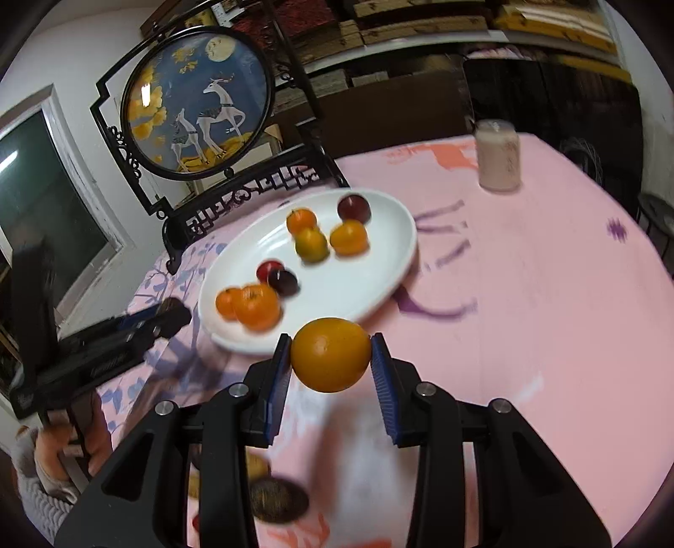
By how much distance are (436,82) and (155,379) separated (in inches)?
47.87

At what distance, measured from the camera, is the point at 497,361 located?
0.496 feet

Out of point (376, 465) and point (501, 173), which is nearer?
point (376, 465)

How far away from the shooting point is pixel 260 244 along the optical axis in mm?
366

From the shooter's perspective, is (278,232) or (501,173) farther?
(278,232)

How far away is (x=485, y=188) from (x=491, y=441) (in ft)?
1.15

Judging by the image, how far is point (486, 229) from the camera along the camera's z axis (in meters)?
0.25

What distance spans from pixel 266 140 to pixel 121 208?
0.85m

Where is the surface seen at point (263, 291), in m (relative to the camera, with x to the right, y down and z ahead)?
(-0.065, 0.015, 0.235)

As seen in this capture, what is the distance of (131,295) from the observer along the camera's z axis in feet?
3.42

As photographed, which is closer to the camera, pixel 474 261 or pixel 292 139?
pixel 474 261

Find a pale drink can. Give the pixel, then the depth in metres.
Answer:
(499,155), 0.254 metres

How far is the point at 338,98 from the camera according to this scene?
934 millimetres

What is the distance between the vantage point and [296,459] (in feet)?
0.49

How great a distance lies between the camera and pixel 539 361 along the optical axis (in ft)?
0.44

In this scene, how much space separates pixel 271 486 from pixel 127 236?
143.3 cm

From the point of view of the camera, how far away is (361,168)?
490 mm

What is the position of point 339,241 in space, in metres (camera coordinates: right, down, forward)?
(0.006, -0.036, 0.272)
